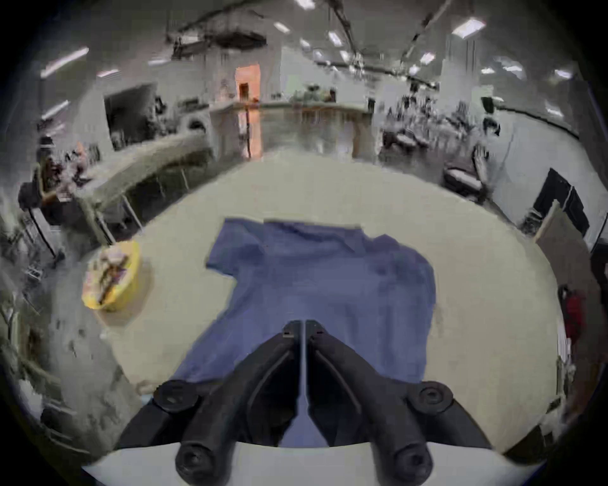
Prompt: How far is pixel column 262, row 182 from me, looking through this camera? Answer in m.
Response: 0.638

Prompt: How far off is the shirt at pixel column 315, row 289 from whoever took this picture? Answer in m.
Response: 0.319

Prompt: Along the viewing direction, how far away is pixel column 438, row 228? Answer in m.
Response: 0.477

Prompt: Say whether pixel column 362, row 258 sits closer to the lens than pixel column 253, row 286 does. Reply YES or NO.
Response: NO

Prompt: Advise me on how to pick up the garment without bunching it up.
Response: Pinch both shoulders and lift slowly.

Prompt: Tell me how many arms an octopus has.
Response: An octopus has eight arms.

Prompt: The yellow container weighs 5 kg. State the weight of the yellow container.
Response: The yellow container weighs 5 kg.

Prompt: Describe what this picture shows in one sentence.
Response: A robot gripper is held over a garment spread out on a pale table, with a yellow container at the table's edge and a large, busy workspace in the background.

